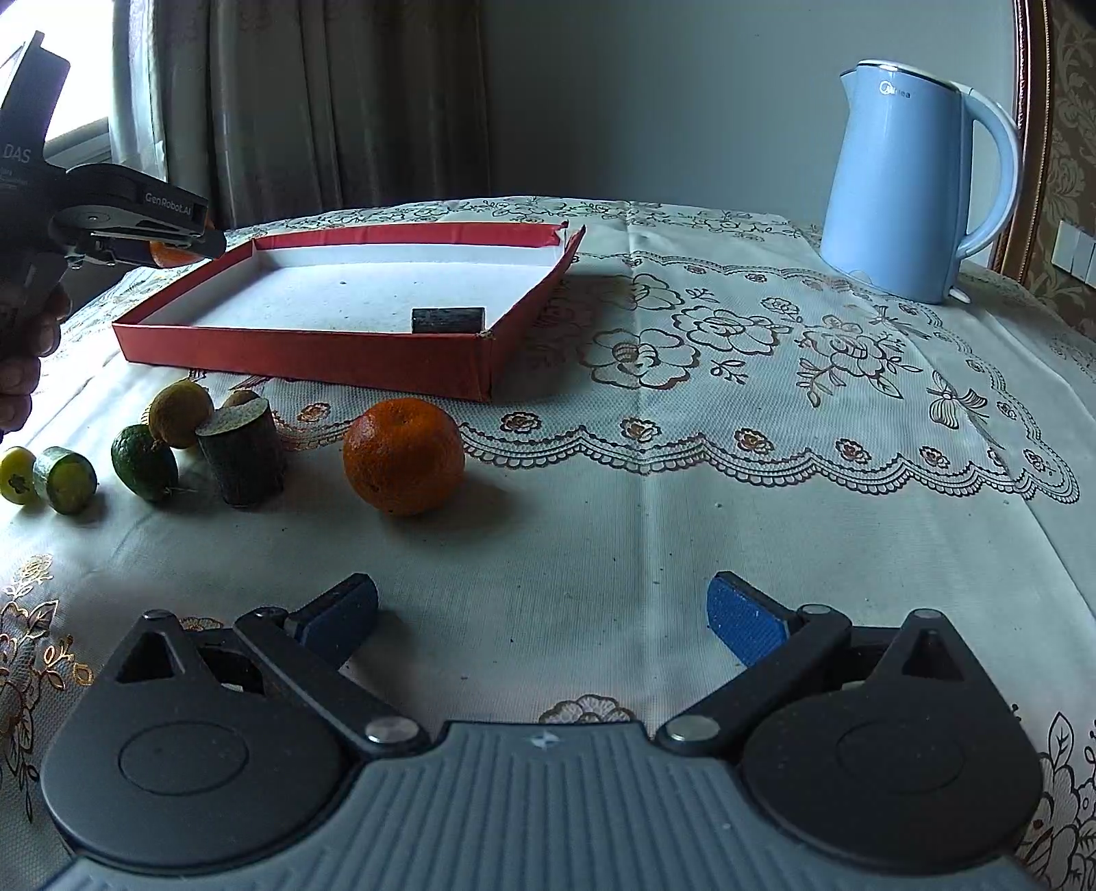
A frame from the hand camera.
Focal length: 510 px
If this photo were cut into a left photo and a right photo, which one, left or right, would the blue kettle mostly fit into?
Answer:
right
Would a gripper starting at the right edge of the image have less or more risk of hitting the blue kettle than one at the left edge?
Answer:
more
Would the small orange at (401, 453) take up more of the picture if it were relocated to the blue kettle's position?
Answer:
no
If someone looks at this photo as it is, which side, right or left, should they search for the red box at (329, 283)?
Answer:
left
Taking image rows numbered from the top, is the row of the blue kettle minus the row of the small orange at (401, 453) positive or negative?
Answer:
negative
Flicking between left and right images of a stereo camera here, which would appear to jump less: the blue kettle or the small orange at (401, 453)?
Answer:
the blue kettle
